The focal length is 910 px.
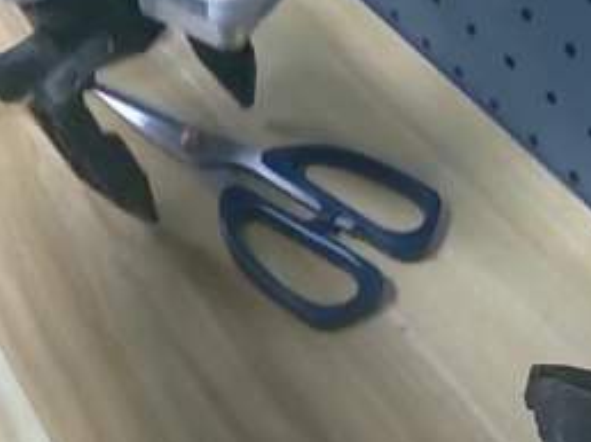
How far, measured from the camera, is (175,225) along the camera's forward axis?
15.48 inches

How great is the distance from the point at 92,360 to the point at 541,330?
17.7cm

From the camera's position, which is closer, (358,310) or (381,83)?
(358,310)

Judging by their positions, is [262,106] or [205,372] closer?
[205,372]

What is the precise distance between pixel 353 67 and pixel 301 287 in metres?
0.132

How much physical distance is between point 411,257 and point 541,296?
5.3 cm

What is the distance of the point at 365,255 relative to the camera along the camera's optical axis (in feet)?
1.272

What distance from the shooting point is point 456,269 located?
387mm

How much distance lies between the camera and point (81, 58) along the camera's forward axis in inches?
12.62

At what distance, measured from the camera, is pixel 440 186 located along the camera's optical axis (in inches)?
16.30

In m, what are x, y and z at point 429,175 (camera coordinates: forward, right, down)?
(0.417, 0.057, -0.019)

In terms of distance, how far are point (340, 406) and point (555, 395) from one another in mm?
247

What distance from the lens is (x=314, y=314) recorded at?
1.188 feet

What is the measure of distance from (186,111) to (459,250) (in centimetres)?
14.2

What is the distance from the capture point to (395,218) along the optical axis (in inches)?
15.74

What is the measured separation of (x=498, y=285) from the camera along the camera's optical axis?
1.257 feet

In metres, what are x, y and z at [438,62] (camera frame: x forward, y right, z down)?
(0.458, 0.066, -0.075)

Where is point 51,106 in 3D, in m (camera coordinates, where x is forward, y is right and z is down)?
(0.324, -0.089, -0.042)

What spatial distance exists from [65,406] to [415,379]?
0.445ft

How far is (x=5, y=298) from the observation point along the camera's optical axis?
36.5 centimetres
